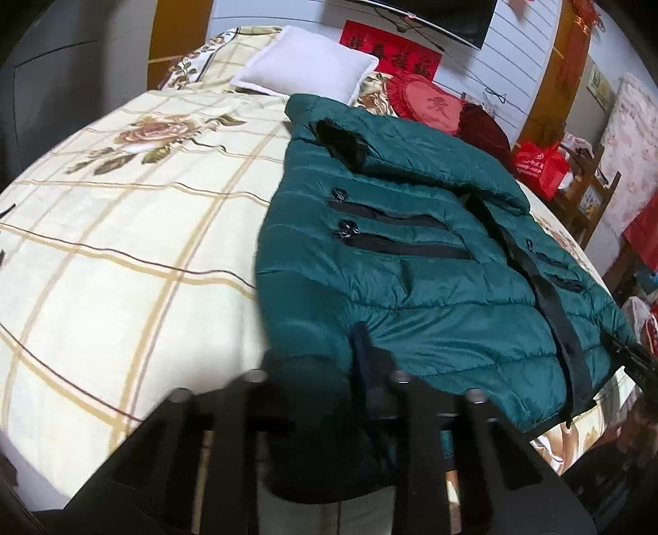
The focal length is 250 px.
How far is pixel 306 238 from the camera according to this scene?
0.15m

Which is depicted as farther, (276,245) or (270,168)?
(270,168)

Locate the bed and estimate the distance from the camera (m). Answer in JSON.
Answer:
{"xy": [123, 246], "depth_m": 0.143}

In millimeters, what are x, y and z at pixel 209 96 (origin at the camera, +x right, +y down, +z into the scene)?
(-310, -462, 507)

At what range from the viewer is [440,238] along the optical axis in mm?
190

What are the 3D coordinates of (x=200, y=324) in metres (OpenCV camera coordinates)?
(-0.069, 0.030, 0.126)

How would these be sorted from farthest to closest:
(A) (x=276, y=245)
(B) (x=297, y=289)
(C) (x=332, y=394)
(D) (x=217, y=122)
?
(D) (x=217, y=122)
(A) (x=276, y=245)
(B) (x=297, y=289)
(C) (x=332, y=394)

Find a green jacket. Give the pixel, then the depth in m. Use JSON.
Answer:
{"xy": [411, 263], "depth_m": 0.155}

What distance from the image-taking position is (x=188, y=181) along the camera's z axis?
8.50 inches

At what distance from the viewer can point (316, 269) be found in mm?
135

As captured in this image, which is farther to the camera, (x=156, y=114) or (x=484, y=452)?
(x=156, y=114)

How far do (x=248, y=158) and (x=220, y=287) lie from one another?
0.20 m

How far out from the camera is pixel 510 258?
18.4 centimetres

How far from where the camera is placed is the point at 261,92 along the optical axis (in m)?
0.62

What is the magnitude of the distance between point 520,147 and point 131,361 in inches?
70.60

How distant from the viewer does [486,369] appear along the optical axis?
118 millimetres

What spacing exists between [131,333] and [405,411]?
138 mm

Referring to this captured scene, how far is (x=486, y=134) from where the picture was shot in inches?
38.41

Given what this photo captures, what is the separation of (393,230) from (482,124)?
1296 mm
